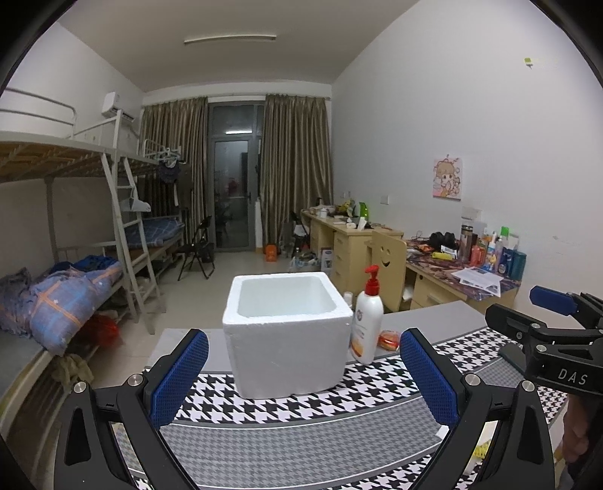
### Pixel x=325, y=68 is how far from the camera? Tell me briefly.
Measured from the camera, pixel x=325, y=68 is 2.67 m away.

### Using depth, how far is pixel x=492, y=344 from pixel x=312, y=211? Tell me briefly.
The real-world distance between pixel x=492, y=344 and pixel x=312, y=211 is approximately 2.92 m.

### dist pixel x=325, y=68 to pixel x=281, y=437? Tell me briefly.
The distance from pixel x=325, y=68 to pixel x=281, y=437 is 4.09 m.

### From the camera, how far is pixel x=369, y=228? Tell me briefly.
From the viewpoint of this photo, pixel x=369, y=228 is 2.08 m away.

